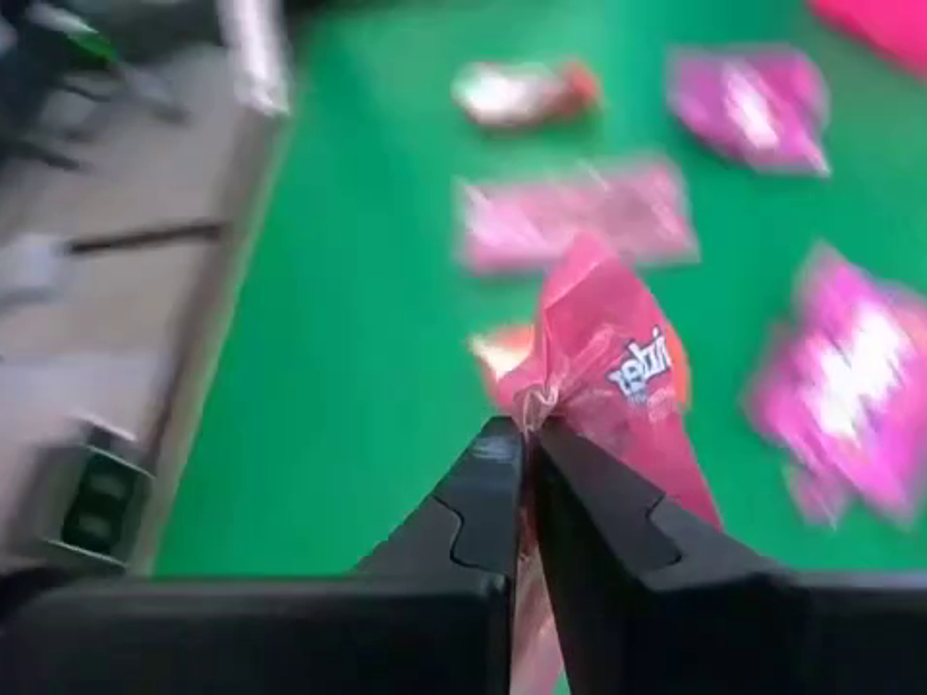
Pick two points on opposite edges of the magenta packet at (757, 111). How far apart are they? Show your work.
Real size ≈ 7.8 cm
Edges: (673, 111), (827, 111)
Size in pixels = 827 − 673 = 154 px
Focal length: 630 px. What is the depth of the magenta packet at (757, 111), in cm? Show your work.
Depth = focal length × real size / size in pixels = 630 × 7.8 / 154 = 31.9 cm
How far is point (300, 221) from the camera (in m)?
0.382
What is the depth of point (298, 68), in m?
0.487
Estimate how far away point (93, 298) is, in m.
1.680
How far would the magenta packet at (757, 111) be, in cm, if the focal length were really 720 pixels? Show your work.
Depth = focal length × real size / size in pixels = 720 × 7.8 / 154 = 36.5 cm
